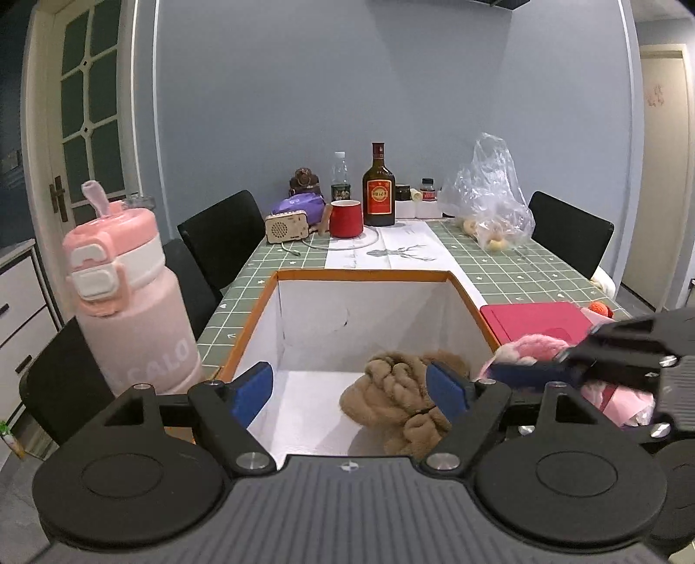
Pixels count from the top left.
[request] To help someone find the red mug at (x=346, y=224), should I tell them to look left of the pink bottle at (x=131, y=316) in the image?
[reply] no
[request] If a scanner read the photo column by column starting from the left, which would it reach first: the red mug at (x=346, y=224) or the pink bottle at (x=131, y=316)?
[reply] the pink bottle
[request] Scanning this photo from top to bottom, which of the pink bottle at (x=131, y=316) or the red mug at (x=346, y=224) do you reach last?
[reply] the pink bottle
